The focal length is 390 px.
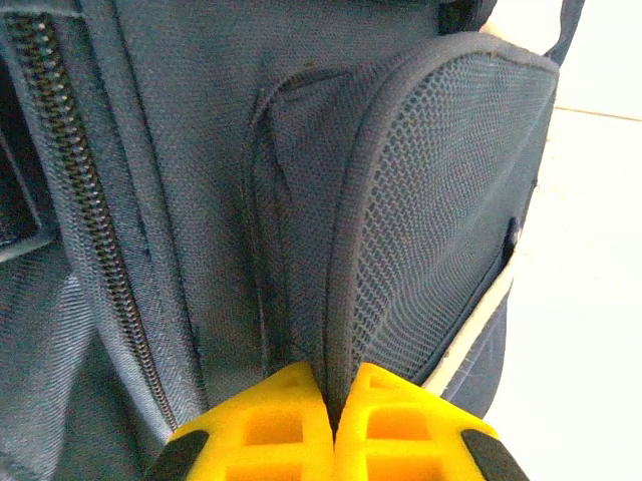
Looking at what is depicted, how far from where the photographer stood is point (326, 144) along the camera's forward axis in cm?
8.3

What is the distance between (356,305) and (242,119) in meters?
0.050

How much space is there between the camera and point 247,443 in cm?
6.3

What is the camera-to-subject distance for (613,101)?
1.868 ft

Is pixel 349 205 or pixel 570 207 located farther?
pixel 570 207

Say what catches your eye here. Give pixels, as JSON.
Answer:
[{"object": "mesh side pocket", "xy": [441, 201]}]

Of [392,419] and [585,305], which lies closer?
[392,419]

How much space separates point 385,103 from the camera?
7.6cm

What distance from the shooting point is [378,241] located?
0.276 ft

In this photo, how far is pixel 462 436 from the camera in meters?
0.061

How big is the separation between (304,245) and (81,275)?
0.158ft

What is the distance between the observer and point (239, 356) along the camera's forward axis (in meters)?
0.107

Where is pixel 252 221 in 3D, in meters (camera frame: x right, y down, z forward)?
(-0.016, -0.005, 0.098)

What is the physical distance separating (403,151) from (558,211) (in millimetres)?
612

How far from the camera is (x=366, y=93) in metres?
0.080

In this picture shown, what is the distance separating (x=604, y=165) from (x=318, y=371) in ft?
2.172

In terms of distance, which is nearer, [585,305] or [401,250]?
[401,250]

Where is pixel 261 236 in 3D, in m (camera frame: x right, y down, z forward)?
(-0.014, -0.001, 0.099)
